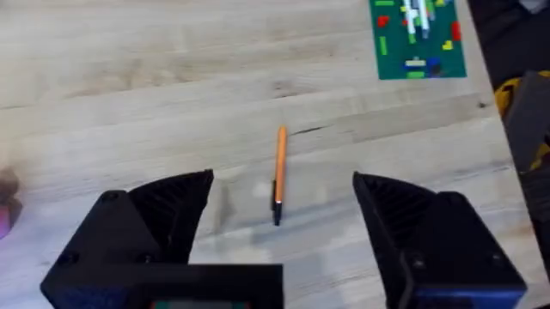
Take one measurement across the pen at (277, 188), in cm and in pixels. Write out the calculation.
Physical size ~ 14.4 cm
Edges: (275, 225), (283, 126)
Size in the image = sqrt((283 - 275)**2 + (225 - 126)**2) = 99 px
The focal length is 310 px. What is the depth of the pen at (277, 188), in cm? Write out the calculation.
Distance = focal length * physical size / size in the image = 310 * 14.4 / 99 = 45.1 cm
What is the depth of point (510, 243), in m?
0.516
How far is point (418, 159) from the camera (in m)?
0.508
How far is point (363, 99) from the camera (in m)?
0.505
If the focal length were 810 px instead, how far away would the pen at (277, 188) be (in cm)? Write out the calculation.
Distance = focal length * physical size / size in the image = 810 * 14.4 / 99 = 117.8 cm
